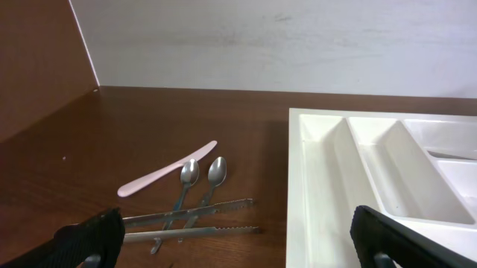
Tell me the sideways distance I'd have to cover to line up with the tray near (386, 161). A rough figure will do.
Answer:
right: 23 cm
Tell me the sideways distance I'd have to cover to line up with the knife near (131, 187). A rough figure will do.
Answer:
left: 15 cm
If the hand keeps moving straight where it points, how far until the fingertips are level with the knife near (131, 187)? A rough figure will do.
Answer:
about 21 cm
